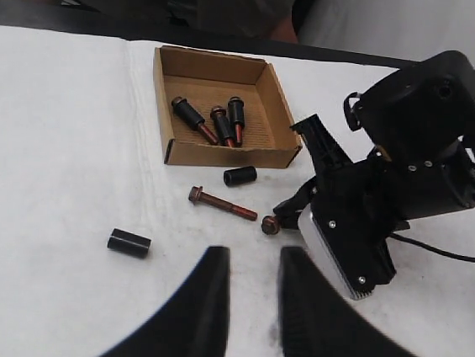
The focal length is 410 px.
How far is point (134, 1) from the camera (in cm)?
106.0
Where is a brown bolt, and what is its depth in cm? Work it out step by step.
Position in the image: (197, 194)
Opposite edges: (190, 192), (255, 212)
Span in pixels = √((255 - 190)² + (212 - 192)²) = 68 px
Real span ≈ 7.0 cm
Depth = focal length × real span / span in pixels = 410 × 7.0 / 68 = 42.2 cm
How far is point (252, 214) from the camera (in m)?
0.42
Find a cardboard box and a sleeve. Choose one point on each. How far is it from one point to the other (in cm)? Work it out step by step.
Cardboard box: at (204, 77), depth ≈ 54.5 cm
Sleeve: at (234, 7), depth ≈ 101.4 cm
Difference in the image plane ≈ 26.8 cm
Depth difference = 101.4 - 54.5 = 46.9 cm
Distance = √(difference in the image plane² + depth difference²) = √(26.8² + 46.9²) = 54.0 cm
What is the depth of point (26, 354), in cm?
29.4
